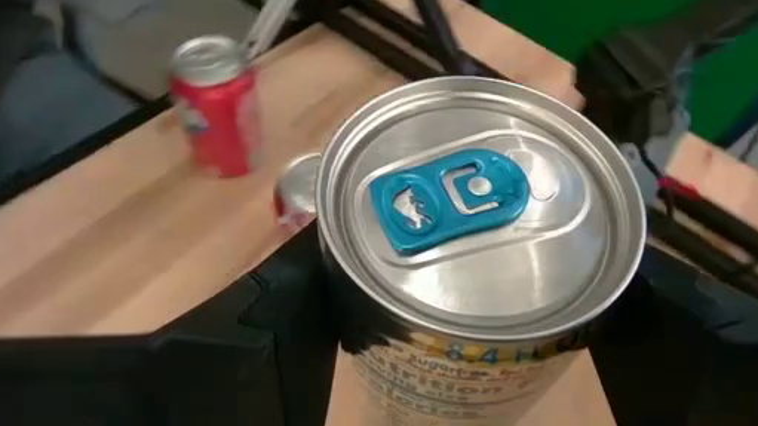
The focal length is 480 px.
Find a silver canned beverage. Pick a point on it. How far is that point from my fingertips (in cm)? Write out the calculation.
Where the fingertips would meet: at (471, 236), depth ~ 10.9 cm
Silver canned beverage: at (481, 242), depth ~ 7.5 cm
Forward = object depth - fingertip depth = 7.5 - 10.9 = -3.4 cm
Right of the fingertips ~ -0.2 cm
Down from the fingertips ~ -0.5 cm
Distance = sqrt(forward**2 + right**2 + down**2) = sqrt((-3.4)**2 + (-0.2)**2 + (-0.5)**2) = 3.4 cm
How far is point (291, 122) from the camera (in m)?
0.506
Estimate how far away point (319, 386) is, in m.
0.079
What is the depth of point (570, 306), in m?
0.071
